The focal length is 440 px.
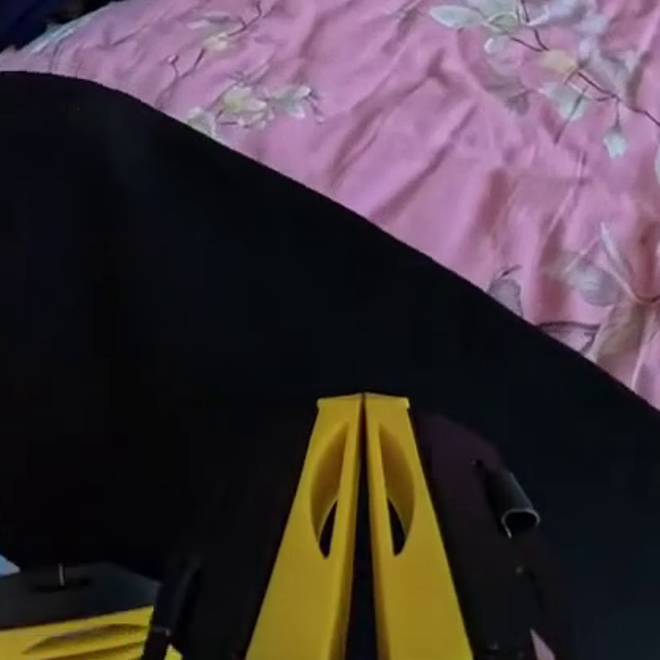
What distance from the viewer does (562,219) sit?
38.6 centimetres

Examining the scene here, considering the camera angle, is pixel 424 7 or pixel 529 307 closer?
pixel 529 307

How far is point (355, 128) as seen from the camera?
44.0 centimetres

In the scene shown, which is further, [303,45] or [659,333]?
[303,45]

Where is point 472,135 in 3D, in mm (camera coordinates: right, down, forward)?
(146, -207, 433)

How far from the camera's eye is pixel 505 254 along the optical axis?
37.7 centimetres

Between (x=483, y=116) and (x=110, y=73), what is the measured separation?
51.1cm

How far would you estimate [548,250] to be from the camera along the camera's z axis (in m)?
0.374

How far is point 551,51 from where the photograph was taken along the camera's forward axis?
0.485 meters

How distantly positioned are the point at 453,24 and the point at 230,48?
0.955 feet

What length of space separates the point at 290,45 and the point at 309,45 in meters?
0.024

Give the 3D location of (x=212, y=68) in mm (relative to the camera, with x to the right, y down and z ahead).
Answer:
(-149, -337, 512)

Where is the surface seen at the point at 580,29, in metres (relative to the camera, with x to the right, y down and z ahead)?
(0.344, -0.444, 0.500)

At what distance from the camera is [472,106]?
0.449m

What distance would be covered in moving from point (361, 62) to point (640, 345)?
430 mm

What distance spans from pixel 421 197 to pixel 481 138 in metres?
0.109

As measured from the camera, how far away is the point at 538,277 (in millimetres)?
366

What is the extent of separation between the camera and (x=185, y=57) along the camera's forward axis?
53.4 cm

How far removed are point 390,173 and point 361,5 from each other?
0.319 metres

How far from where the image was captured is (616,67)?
467 millimetres
